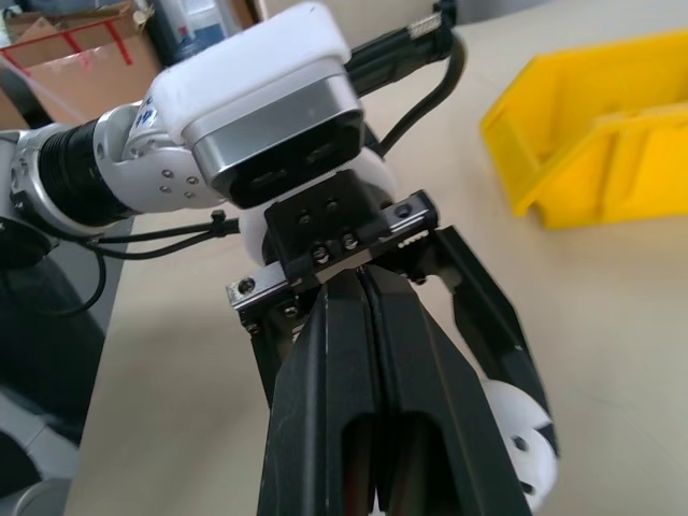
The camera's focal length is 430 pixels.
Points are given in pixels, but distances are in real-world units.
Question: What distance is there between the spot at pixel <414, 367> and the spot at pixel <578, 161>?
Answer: 23.7 cm

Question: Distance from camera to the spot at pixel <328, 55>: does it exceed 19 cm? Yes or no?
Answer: No

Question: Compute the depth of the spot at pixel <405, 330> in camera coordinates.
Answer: 6.8 cm

